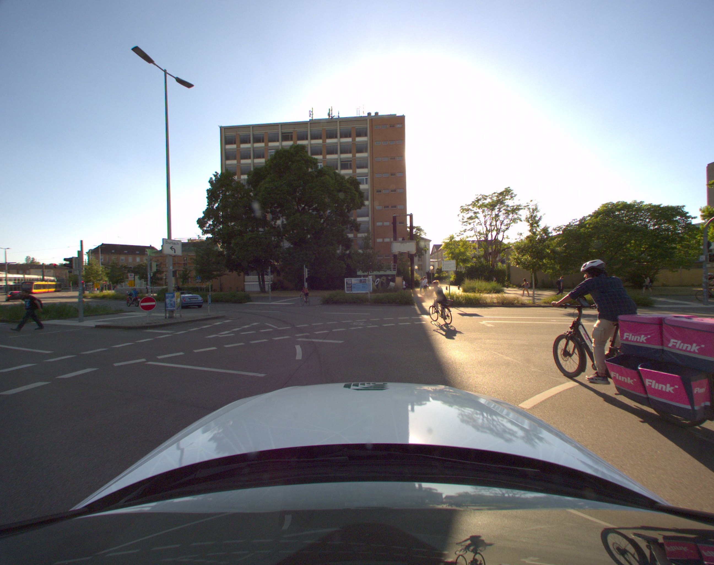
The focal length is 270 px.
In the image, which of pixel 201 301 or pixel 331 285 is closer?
pixel 201 301

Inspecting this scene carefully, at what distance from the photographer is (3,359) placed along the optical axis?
624 centimetres

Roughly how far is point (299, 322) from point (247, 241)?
2192cm

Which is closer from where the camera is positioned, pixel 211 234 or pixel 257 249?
pixel 257 249

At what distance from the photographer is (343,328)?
32.3 feet

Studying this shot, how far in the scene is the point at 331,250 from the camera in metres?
33.9

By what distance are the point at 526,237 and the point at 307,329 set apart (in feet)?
55.9

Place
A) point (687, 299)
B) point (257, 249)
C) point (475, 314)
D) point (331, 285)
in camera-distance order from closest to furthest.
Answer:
point (475, 314) → point (687, 299) → point (257, 249) → point (331, 285)

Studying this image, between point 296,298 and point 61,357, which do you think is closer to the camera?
point 61,357

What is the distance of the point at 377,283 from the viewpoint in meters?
32.7

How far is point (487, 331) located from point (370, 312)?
7.87 metres

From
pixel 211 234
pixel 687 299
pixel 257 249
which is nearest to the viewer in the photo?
pixel 687 299

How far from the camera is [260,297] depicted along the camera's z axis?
33326 millimetres

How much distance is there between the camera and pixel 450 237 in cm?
5769

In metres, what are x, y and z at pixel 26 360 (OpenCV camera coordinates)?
(-7.55, 1.78, 6.01)

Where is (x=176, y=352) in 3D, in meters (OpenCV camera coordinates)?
(-4.54, 1.73, 6.56)

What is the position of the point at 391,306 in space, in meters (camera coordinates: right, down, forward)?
(2.26, 1.87, 20.19)

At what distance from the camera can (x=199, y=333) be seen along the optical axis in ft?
30.7

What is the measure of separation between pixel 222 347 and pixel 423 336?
222 inches

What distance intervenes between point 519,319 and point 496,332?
432 centimetres

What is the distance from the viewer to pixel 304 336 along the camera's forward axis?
8.29 m

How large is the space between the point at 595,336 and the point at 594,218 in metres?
26.1

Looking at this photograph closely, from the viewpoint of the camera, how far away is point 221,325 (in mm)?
11450
